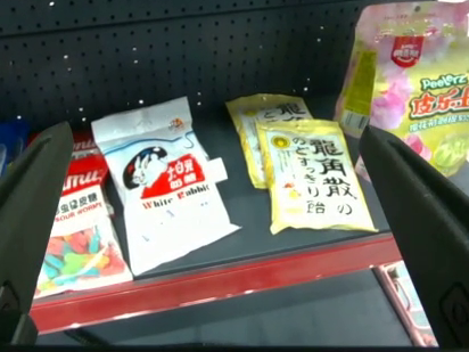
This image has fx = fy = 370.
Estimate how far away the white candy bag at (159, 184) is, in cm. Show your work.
True size: about 14.4 cm
Opposite edges: (120, 196), (222, 167)
Apparent size = sqrt((222 - 120)^2 + (196 - 167)^2) = 106 px
Depth = focal length * true size / apparent size = 370 * 14.4 / 106 = 50.3 cm
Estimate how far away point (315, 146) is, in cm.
55.2
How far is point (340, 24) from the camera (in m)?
0.595
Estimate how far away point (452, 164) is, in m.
0.502
